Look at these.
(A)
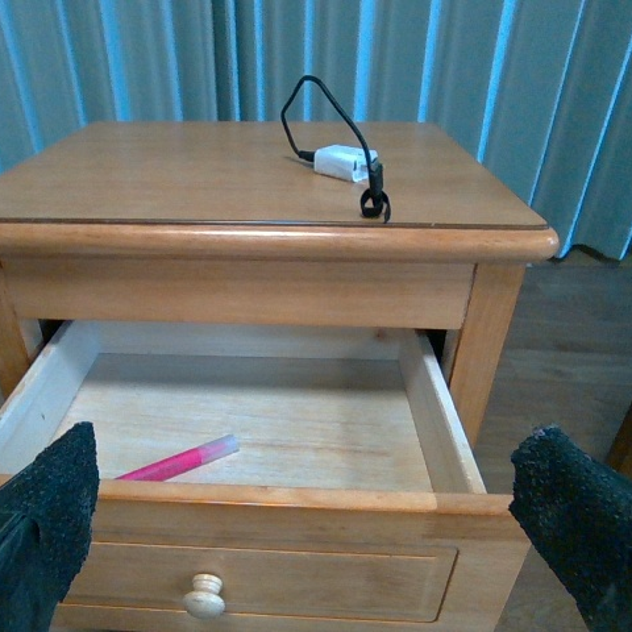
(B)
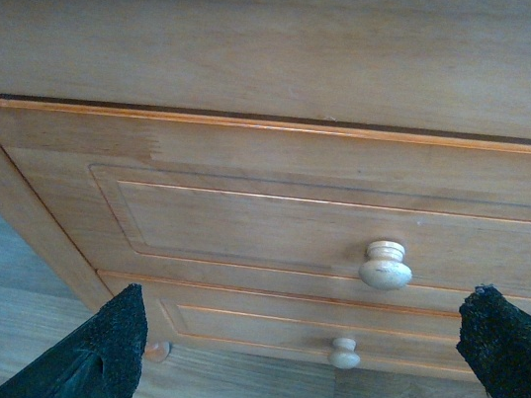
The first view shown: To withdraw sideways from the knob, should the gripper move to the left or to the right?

Right.

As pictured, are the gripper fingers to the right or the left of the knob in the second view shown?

Left.

